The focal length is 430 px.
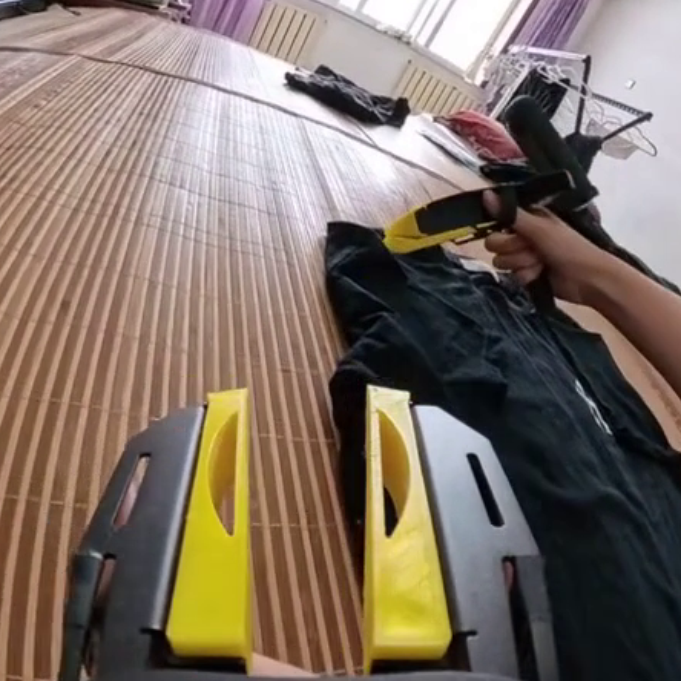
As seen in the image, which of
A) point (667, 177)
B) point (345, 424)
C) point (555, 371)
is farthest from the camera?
point (667, 177)

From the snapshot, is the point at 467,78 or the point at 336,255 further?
the point at 467,78

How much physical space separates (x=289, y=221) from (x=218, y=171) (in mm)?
137

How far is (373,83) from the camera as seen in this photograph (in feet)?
16.503

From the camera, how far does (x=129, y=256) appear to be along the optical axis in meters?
0.365

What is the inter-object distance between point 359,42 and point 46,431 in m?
5.848

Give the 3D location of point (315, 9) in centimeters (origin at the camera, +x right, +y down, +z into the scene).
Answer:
(-21.7, -392.8, 432.1)

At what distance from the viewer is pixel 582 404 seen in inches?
23.69

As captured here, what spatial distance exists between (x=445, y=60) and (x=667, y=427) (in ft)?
18.890

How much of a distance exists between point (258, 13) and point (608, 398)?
5247 millimetres

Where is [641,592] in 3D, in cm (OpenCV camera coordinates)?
(34.9, 26.9, 36.5)

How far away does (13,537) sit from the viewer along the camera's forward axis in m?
0.165

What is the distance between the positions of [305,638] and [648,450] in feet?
2.239

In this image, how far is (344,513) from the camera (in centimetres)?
28.5

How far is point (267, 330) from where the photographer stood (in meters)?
0.387

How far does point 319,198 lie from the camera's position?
66.2cm

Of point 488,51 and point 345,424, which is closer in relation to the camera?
point 345,424

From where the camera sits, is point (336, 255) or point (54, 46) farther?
point (54, 46)

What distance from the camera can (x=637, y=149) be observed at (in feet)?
12.185

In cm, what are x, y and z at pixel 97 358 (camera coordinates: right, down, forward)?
(-17.0, 0.9, 27.2)

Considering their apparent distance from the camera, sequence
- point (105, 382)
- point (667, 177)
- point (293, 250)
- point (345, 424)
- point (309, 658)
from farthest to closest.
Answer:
point (667, 177)
point (293, 250)
point (345, 424)
point (105, 382)
point (309, 658)

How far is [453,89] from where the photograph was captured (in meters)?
5.252

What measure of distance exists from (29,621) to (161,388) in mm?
175
